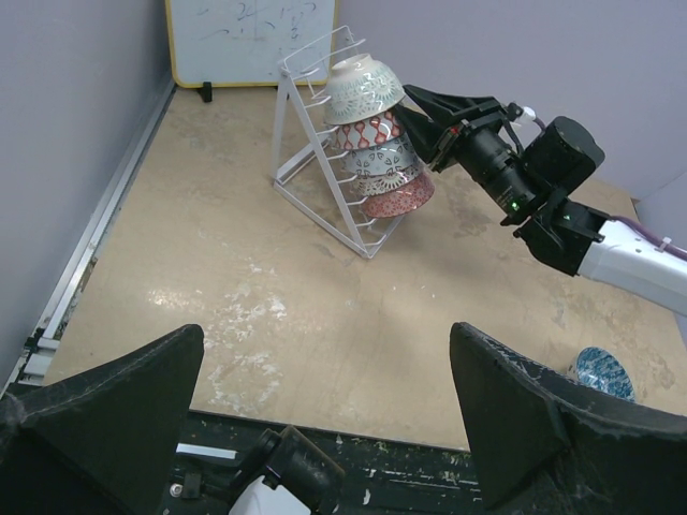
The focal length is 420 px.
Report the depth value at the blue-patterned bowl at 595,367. The depth is 69.4 centimetres.
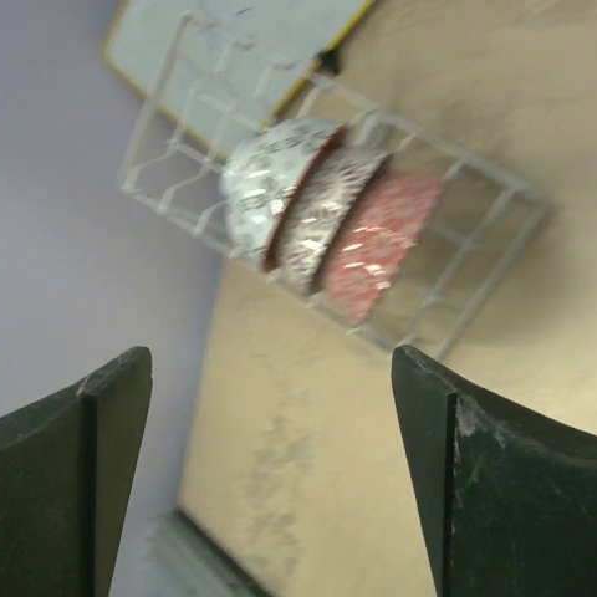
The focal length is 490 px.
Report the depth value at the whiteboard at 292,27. The depth is 53.4 centimetres.
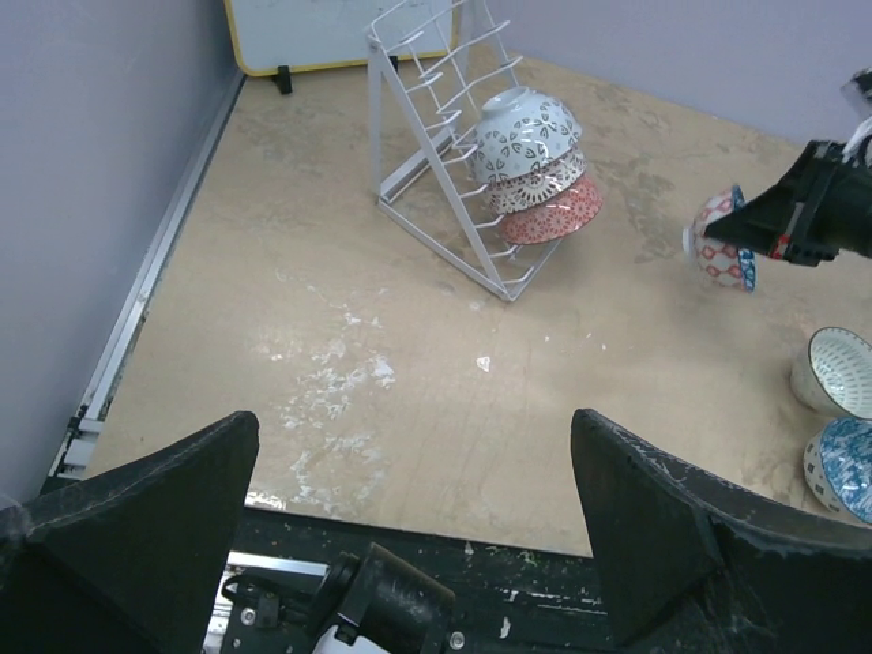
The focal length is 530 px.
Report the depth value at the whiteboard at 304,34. The depth is 63.4 centimetres.
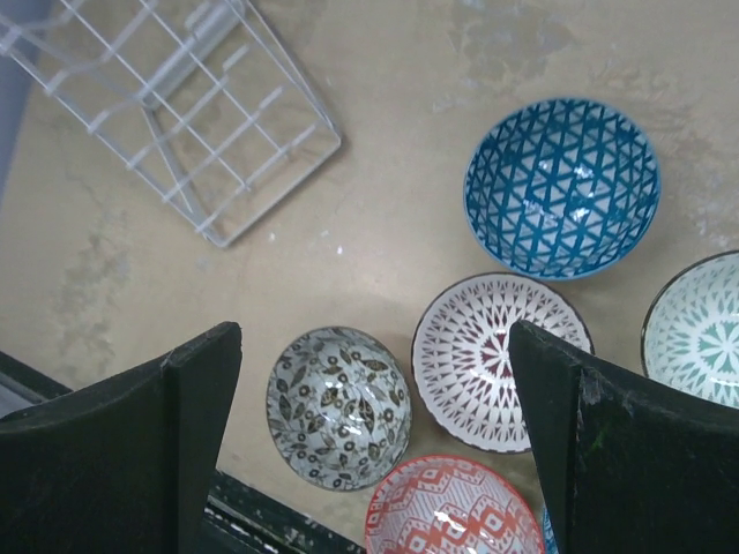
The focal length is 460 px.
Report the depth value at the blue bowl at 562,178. The depth is 32.8 centimetres.
